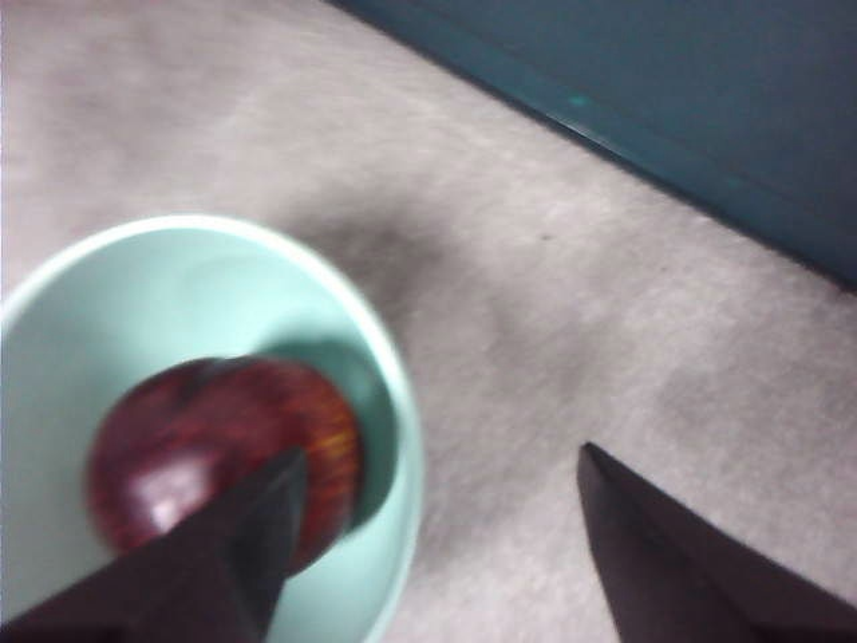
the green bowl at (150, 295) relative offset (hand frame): left 0.080 m, then up 0.018 m, then forward 0.055 m
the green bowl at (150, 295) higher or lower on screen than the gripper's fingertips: higher
